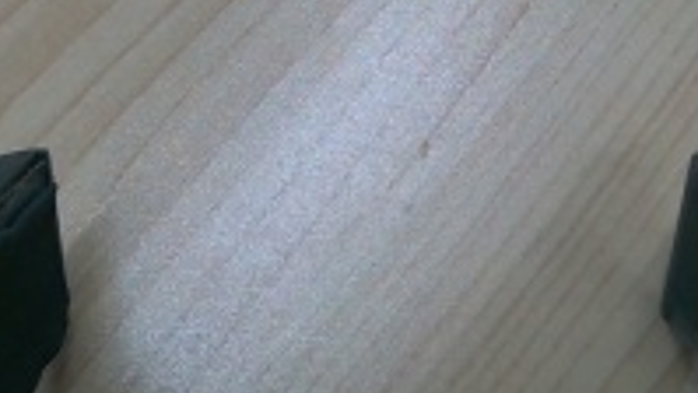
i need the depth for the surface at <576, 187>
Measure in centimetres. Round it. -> ~11 cm.
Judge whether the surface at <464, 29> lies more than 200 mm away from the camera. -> No.
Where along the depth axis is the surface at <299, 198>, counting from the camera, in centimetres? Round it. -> ~11 cm.
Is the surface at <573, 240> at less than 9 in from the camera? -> Yes.
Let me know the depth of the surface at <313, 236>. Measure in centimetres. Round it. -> ~11 cm.
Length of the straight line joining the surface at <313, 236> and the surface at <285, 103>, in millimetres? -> ~22 mm.
